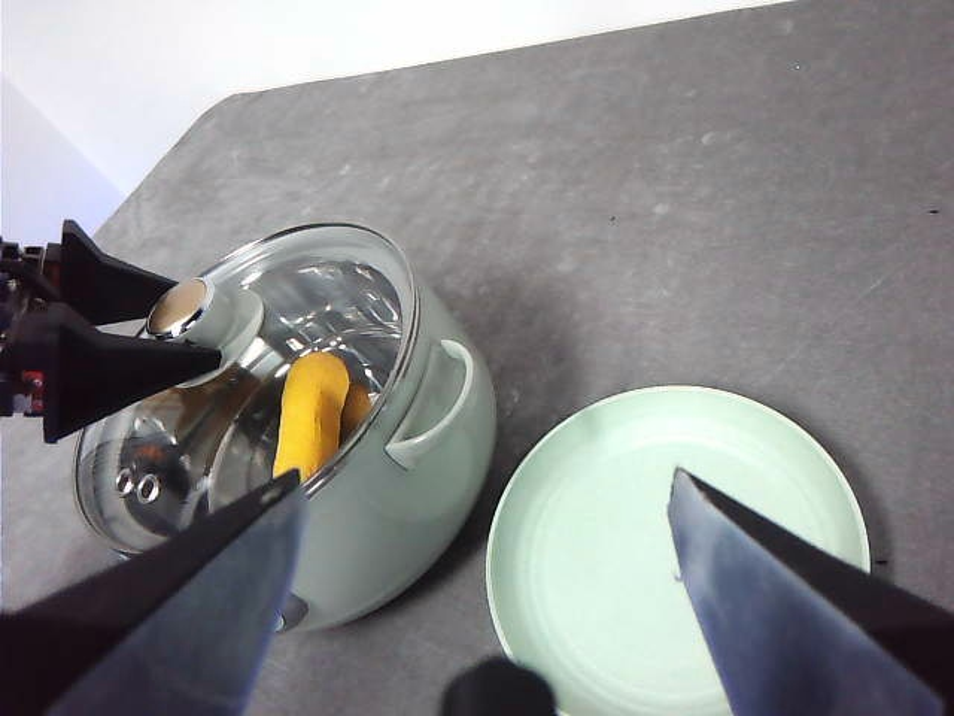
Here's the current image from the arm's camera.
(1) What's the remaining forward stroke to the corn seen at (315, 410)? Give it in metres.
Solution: around 0.287 metres
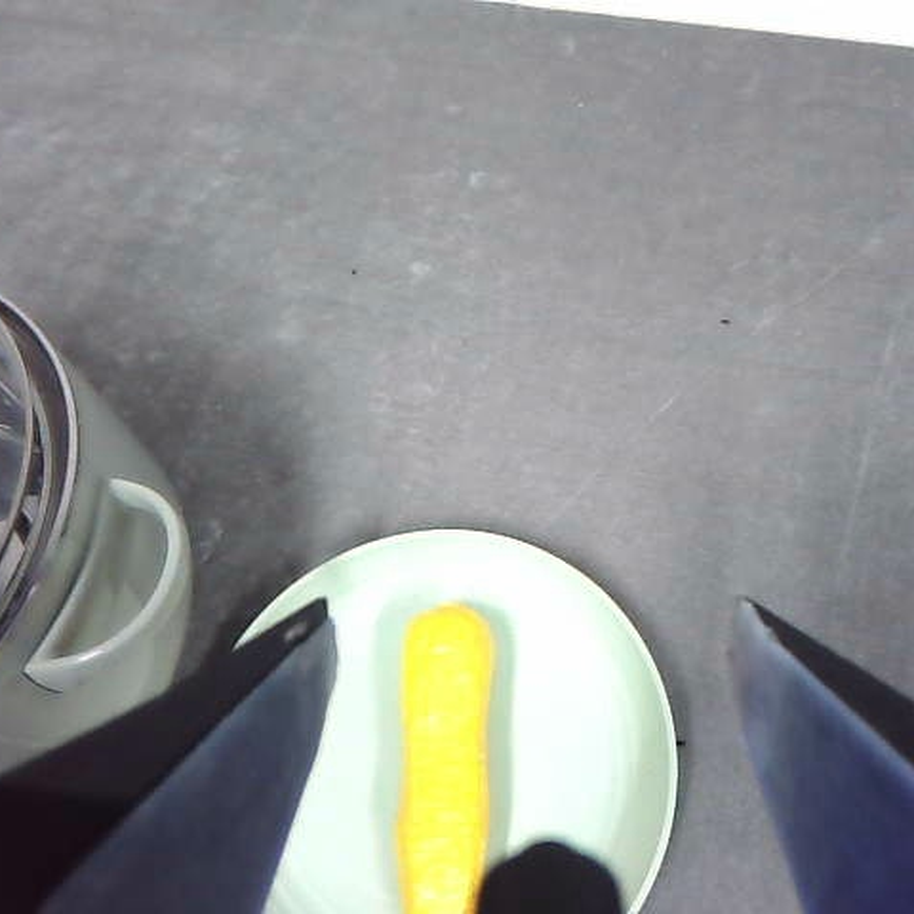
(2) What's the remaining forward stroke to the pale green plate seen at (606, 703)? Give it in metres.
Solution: around 0.199 metres
